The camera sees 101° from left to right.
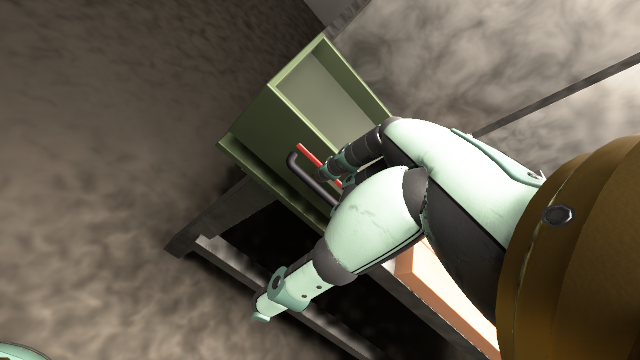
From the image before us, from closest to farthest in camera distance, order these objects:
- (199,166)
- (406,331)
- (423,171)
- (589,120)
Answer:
(423,171), (199,166), (589,120), (406,331)

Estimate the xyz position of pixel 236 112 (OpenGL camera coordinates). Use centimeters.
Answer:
(-41.4, 33.4, -130.6)

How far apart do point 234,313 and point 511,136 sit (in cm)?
146.6

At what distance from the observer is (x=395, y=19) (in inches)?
15.39

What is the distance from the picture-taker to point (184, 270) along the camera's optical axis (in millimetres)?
891

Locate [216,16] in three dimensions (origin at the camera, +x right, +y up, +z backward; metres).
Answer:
(-0.580, 0.916, -1.478)

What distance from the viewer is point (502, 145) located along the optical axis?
1.337 metres

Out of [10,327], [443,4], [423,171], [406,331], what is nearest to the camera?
[423,171]

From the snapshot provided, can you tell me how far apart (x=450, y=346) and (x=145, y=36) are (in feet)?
8.000

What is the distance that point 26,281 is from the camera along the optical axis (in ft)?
2.144

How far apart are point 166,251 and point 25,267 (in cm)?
31.4

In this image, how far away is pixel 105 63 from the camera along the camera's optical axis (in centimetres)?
98.1

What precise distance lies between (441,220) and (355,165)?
8.5 centimetres

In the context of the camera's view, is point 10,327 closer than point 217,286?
Yes

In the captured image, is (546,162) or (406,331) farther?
(406,331)

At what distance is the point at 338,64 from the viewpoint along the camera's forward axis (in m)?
0.392

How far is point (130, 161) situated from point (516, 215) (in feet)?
3.624

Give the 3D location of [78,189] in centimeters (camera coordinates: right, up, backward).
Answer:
(-72.2, -2.8, -78.8)

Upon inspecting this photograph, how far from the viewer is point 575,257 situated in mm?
33

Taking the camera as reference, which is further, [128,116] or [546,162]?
[546,162]

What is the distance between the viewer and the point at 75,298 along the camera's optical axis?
69.8 centimetres

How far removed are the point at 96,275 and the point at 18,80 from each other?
2.082 ft

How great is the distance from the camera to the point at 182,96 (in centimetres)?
114.1
